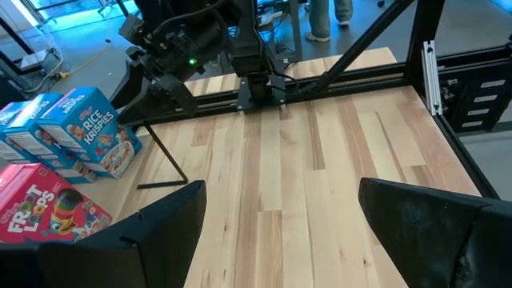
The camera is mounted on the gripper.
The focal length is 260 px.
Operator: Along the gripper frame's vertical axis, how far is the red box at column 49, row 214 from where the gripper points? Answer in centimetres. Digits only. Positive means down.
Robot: 10.4
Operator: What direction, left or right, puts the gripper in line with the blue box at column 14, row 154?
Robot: left
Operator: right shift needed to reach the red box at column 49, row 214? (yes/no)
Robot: No.
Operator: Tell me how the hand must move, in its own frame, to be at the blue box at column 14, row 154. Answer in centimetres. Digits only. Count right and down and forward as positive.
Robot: [-34.2, 7.4, 22.5]
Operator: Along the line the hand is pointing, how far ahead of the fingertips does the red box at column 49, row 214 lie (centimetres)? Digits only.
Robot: 13.1
